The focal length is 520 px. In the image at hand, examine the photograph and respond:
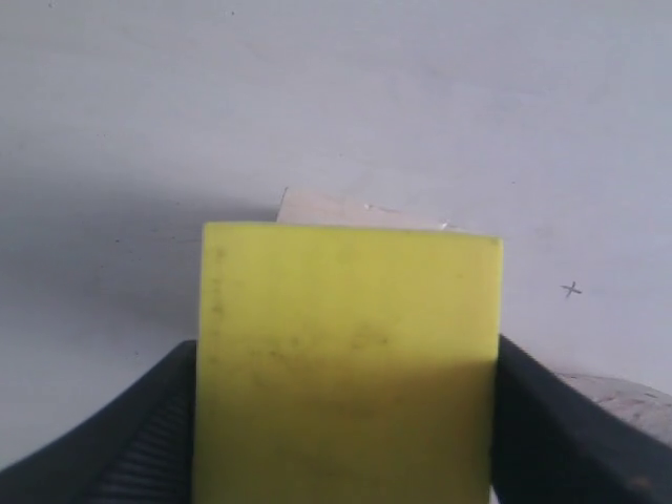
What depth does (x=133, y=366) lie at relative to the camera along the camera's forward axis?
273 millimetres

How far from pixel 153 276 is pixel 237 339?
0.196m

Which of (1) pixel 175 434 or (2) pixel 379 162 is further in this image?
(2) pixel 379 162

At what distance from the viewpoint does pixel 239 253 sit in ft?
0.316

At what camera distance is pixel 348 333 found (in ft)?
0.316

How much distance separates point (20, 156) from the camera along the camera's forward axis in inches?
11.14

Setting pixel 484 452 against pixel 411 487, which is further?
pixel 484 452

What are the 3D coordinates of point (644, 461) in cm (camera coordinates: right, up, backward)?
(3.9, -2.9, -6.6)

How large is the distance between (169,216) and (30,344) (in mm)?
99

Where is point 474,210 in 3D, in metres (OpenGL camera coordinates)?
(0.073, 0.011, -0.270)

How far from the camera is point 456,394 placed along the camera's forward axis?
9.7cm

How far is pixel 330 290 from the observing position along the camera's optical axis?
9.6 cm

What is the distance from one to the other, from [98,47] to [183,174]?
0.279ft

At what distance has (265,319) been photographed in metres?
0.096

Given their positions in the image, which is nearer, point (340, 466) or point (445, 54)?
point (340, 466)

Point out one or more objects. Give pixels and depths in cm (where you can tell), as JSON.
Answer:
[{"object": "large cube", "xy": [327, 208]}, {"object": "bright yellow cube", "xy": [347, 358], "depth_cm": 9.6}]

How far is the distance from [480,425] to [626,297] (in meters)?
0.205

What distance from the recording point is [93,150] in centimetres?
28.2
